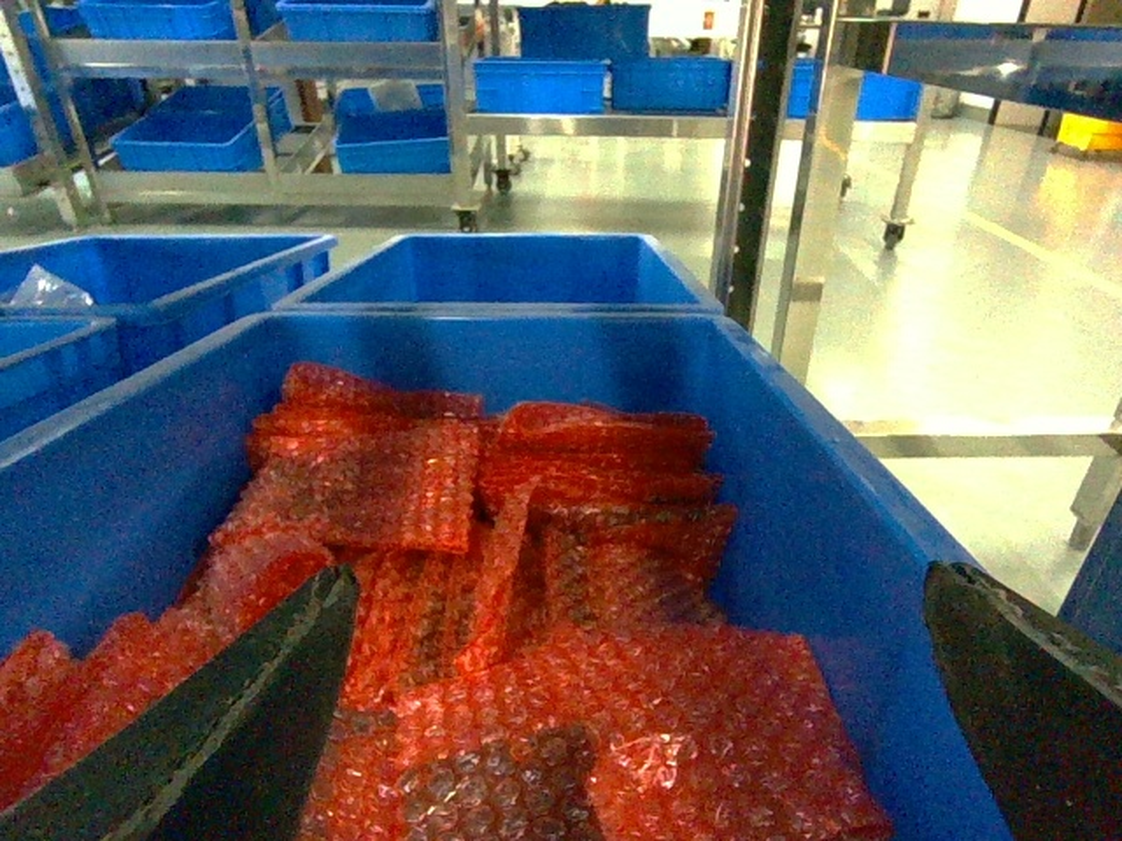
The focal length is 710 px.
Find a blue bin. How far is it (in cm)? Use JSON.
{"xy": [446, 272], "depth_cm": 95.3}
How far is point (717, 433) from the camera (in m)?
0.448
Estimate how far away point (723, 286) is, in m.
0.799
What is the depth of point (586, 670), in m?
0.254
